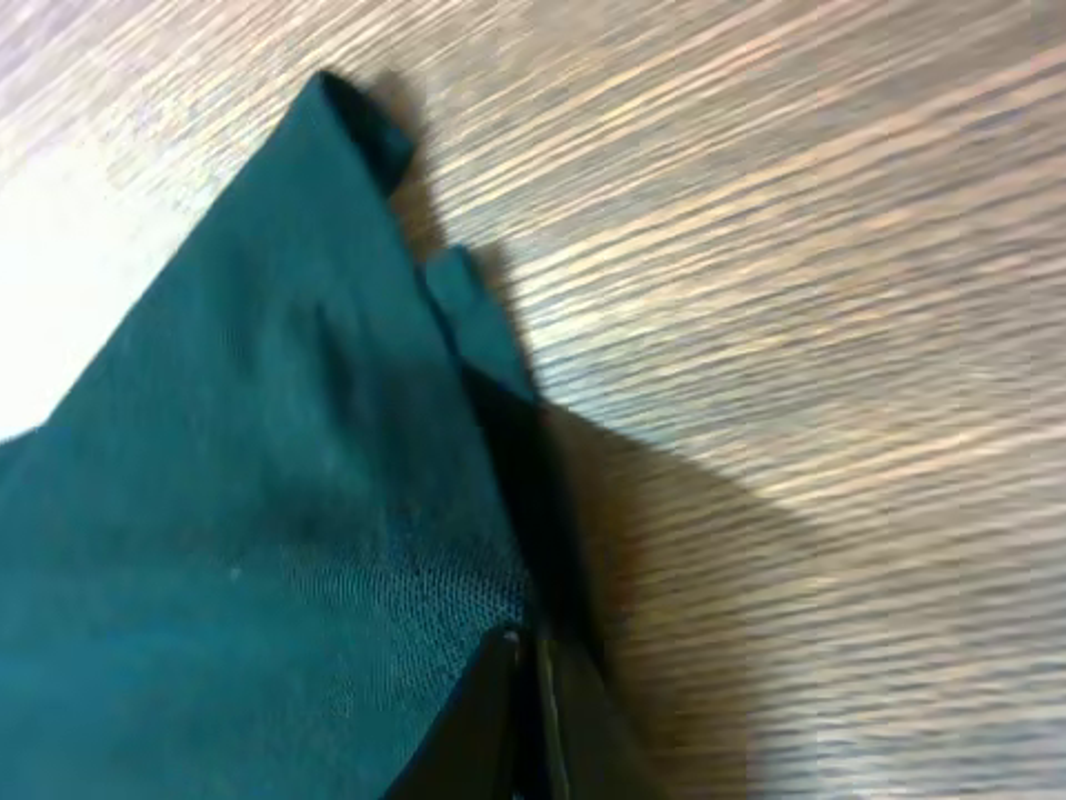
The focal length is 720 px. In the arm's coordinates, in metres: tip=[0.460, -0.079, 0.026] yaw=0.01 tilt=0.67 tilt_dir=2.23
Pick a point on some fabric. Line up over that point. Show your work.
Fabric: pixel (165, 607)
Where the gripper would land: (613, 612)
Error right in the picture ≈ -0.119 m
Error up in the picture ≈ -0.011 m
Picture right, in the arm's axes = (cos(yaw), sin(yaw)) = (cos(0.01), sin(0.01)) = (1.000, 0.010)
Picture up, in the arm's axes = (-sin(yaw), cos(yaw)) = (-0.010, 1.000)
Move = error right · picture right + error up · picture up = -0.119 · (1.000, 0.010) + (-0.011) · (-0.010, 1.000) = (-0.119, -0.012) m
Goal = tip + move = (0.460, -0.079) + (-0.119, -0.012) = (0.341, -0.091) m
Length of the move = √((-0.119)² + (-0.012)²) = 0.120 m
Lined up already (within 0.02 m)? 0.120 ≥ 0.02, so no
